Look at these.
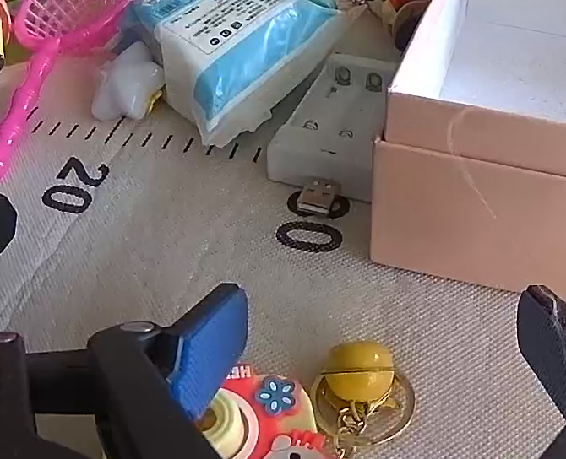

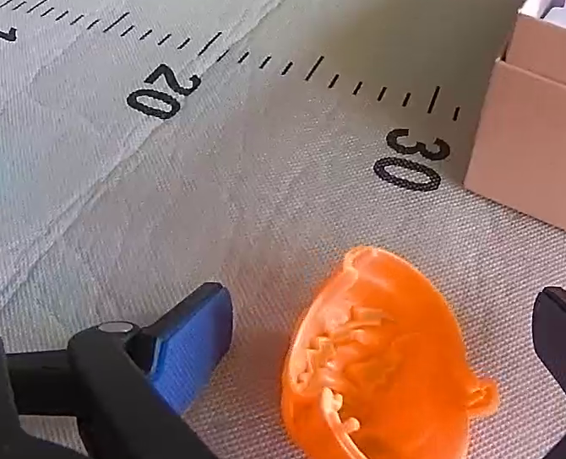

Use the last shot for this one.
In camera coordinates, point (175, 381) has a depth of 107 mm.
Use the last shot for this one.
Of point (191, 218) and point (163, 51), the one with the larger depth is point (163, 51).
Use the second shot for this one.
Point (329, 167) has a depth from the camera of 212 mm.
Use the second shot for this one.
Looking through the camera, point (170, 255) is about 186 mm away.
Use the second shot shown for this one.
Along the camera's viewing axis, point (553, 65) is 157 mm out.
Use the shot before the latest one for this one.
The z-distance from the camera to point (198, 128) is 271 mm.
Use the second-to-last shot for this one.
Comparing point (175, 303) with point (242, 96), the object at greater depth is point (242, 96).
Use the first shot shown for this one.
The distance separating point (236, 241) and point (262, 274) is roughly 18 mm.
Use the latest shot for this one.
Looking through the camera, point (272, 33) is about 270 mm away.
